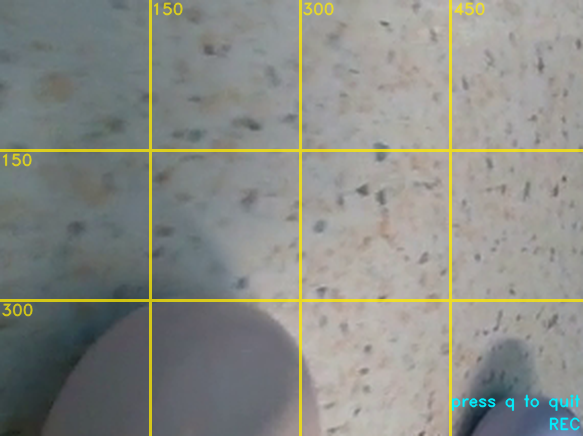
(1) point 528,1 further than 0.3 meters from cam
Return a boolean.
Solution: false
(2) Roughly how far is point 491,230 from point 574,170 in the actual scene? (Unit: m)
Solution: 0.055
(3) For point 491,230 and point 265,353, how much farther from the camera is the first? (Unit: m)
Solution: 0.096
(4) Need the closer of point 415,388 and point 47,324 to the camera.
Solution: point 47,324
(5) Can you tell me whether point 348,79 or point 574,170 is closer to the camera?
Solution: point 348,79
